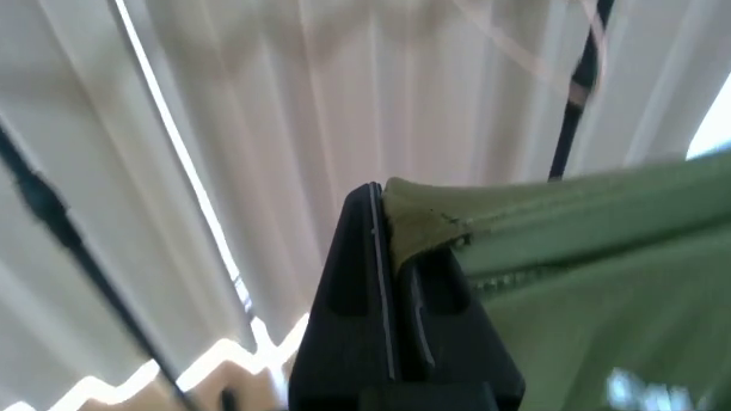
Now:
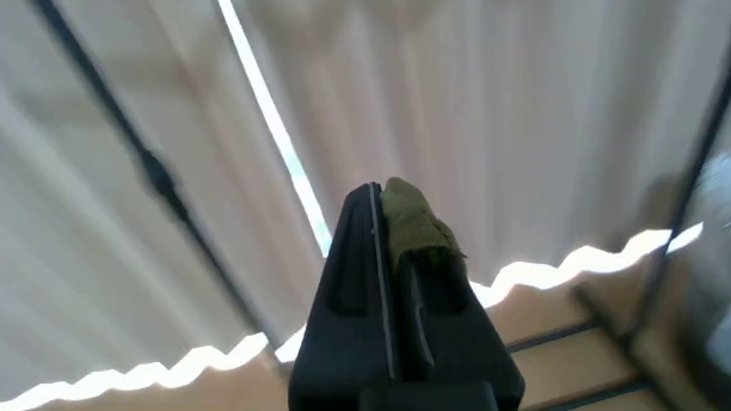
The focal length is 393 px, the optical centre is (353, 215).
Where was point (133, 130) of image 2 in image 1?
[13, 150]
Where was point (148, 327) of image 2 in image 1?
[19, 364]
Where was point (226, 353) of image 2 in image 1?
[116, 385]
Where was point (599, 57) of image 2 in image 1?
[482, 100]
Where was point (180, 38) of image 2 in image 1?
[74, 48]
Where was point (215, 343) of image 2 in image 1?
[105, 376]
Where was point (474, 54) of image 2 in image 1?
[378, 89]
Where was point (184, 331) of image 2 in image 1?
[66, 365]
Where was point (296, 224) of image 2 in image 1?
[202, 245]
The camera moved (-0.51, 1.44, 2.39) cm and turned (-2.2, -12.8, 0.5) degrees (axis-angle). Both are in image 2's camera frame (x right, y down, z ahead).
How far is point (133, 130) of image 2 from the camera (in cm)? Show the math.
In image 1: (13, 150)
Lens distortion: small
With the camera's turn undone = (13, 150) rotated by (2.2, 12.8, -0.5) degrees = (141, 147)
Shift in y = 147 − 130 = 17 px
Pixels from centre = 147 − 215 = -68 px
Depth = (focal length × move down − pixels from centre × move ahead) ÷ shift = (393 × 1.44 − (-68) × 2.39) ÷ 17 = (565.92 − (-162.52)) ÷ 17 = 728.44 ÷ 17 = 42.8 cm
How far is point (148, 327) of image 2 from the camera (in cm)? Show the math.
In image 1: (19, 364)
Lens distortion: small
With the camera's turn undone = (19, 364) rotated by (2.2, 12.8, -0.5) degrees = (152, 330)
Shift in x = 152 − 148 = 4 px, too small to triangulate
Depth ≈ 112.1 cm
